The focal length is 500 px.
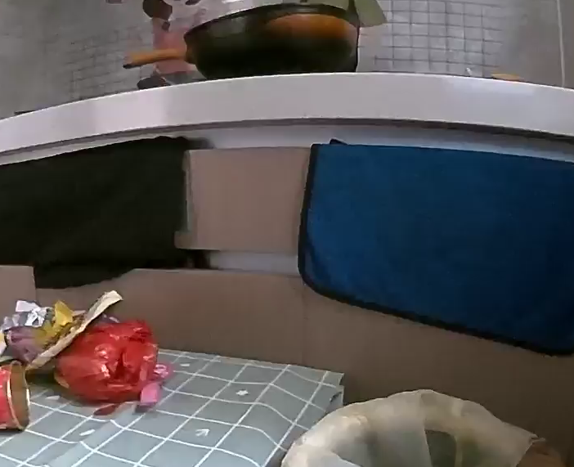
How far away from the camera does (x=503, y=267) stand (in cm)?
52.1

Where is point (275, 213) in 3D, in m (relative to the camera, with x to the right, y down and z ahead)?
(-0.013, -0.025, 0.602)

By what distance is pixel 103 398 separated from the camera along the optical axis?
475mm

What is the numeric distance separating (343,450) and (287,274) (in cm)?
25.7

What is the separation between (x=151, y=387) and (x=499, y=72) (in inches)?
37.55

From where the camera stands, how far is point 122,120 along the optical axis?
621 mm

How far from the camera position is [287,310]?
60.9 centimetres

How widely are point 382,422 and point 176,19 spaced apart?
44.85 inches

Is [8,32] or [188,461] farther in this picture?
[8,32]

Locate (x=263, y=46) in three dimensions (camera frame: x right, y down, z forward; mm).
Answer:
(-35, -312, 795)

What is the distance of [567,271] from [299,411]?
1.097 feet

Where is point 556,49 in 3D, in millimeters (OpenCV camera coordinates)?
(590, -441, 961)

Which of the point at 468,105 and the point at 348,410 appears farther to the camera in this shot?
the point at 468,105

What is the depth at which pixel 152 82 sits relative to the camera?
4.076ft

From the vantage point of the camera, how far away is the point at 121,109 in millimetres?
619

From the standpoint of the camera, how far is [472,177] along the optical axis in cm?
52.3

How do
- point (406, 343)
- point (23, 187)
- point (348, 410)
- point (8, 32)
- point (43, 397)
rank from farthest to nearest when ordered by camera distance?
point (8, 32)
point (23, 187)
point (406, 343)
point (43, 397)
point (348, 410)

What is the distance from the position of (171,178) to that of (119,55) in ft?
2.732

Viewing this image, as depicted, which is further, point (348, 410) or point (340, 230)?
point (340, 230)

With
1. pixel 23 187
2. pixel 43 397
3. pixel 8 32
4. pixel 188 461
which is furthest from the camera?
pixel 8 32

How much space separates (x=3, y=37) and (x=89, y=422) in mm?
1207

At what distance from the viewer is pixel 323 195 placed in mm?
572

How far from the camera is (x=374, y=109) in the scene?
1.733 feet
